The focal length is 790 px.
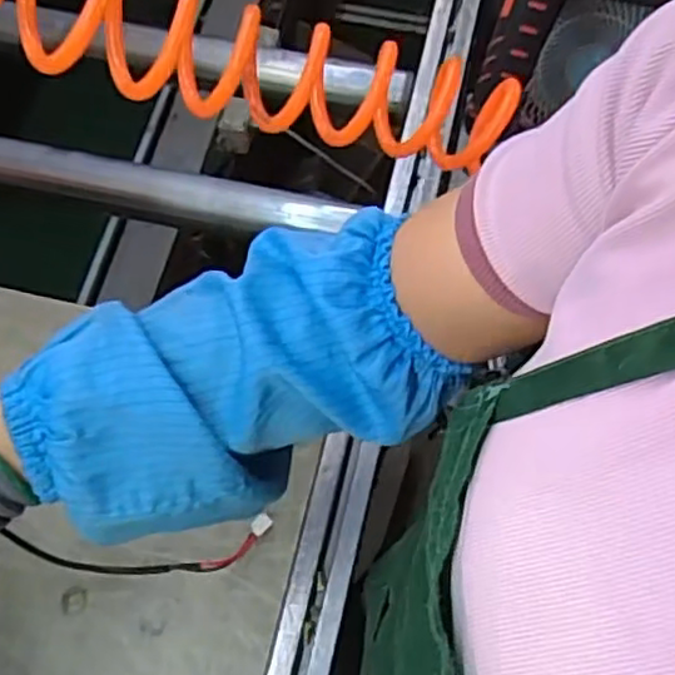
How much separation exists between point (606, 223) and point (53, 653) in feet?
1.489

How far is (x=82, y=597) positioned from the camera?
530 millimetres

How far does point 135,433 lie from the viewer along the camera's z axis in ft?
1.145

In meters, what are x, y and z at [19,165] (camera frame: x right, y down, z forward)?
(-0.275, -0.148, 0.684)

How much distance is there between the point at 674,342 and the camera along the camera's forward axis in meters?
0.218

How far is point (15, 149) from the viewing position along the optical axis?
688 mm

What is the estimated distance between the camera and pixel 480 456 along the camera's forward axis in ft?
0.903

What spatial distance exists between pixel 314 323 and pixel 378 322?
0.030 metres

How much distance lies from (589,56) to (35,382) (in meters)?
0.716

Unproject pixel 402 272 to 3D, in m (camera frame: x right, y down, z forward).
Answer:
(0.028, -0.028, 0.341)

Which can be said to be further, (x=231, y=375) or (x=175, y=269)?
(x=175, y=269)

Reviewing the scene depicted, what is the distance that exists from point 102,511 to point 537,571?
20.2cm

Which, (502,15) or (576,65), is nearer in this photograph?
(502,15)

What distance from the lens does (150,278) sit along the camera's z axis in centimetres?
81.9

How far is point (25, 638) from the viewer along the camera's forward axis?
0.517 m

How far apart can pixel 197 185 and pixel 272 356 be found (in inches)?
14.52

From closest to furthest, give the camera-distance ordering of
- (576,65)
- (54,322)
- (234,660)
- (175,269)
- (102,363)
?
(102,363), (234,660), (54,322), (576,65), (175,269)

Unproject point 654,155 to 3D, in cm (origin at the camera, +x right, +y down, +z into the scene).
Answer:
(9.1, -5.2, 23.1)

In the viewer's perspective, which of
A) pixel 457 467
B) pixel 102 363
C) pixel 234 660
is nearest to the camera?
pixel 457 467

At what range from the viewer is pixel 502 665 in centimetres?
24.1

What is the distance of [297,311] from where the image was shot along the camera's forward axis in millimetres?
358

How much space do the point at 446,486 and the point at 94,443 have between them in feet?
0.512

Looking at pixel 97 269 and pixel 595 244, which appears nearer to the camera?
pixel 595 244
